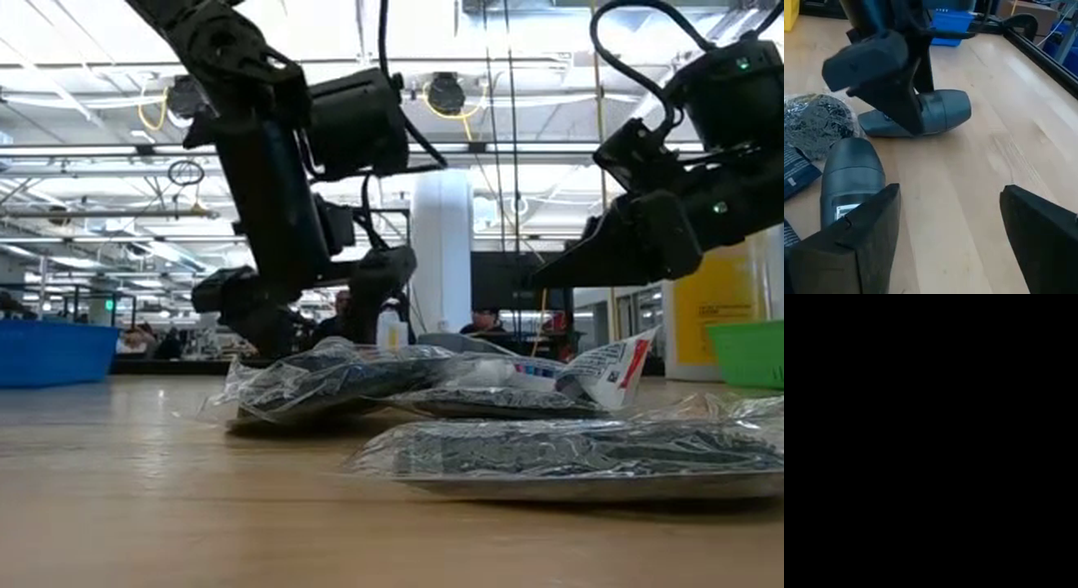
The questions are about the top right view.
Input: Which way is the grey bottle at column 849, row 175 from the fingertips, left or right, and how far?
Output: left by 59 millimeters
